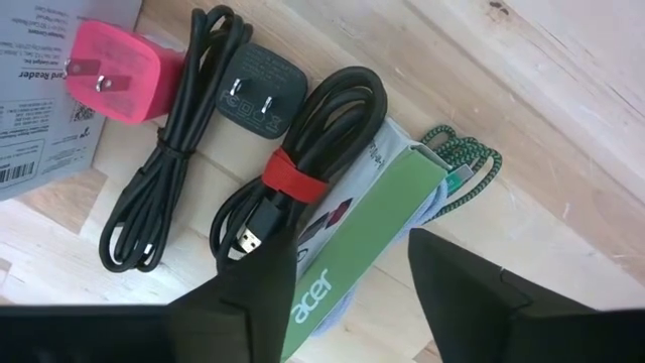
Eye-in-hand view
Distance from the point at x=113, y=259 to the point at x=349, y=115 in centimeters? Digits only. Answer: 15.7
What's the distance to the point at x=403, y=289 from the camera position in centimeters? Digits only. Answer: 20.9
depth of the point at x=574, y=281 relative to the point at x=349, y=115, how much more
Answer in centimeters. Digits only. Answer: 5.6
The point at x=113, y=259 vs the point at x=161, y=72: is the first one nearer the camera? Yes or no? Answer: no
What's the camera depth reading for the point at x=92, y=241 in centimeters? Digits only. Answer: 19.8
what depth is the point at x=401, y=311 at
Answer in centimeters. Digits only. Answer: 21.4
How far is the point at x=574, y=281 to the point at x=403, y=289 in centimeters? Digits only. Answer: 10.9
